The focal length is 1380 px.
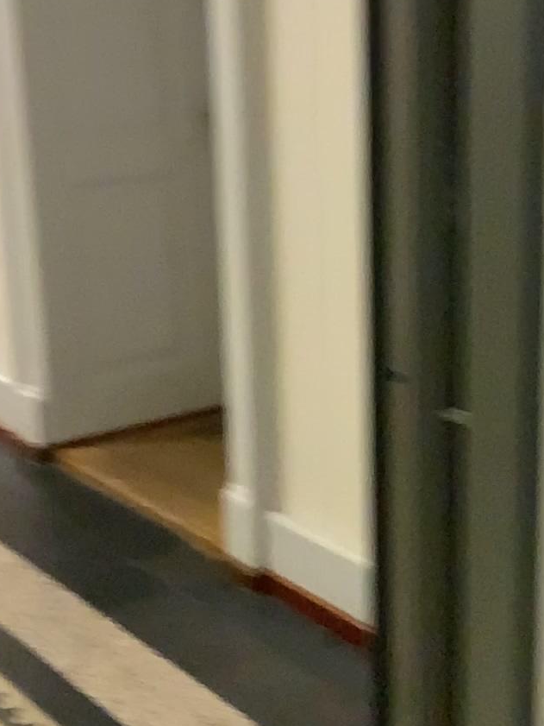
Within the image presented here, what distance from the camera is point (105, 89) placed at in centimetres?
415

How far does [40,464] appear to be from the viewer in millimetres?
4327

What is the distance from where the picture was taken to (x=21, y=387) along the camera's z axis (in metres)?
4.36

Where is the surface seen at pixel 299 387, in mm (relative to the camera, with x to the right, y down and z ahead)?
(66, 56, 3258)

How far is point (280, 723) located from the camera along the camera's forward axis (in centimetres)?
283

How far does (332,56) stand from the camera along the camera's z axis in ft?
9.60

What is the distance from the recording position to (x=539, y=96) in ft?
3.56

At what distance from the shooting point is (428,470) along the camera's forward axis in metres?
1.36

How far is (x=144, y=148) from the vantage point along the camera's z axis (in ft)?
14.0

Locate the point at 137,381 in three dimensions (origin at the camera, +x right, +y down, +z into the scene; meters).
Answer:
(-0.42, 0.06, 4.45)

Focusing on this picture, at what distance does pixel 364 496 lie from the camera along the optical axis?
302 cm

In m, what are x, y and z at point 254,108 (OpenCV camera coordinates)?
(-0.04, -0.58, 3.14)
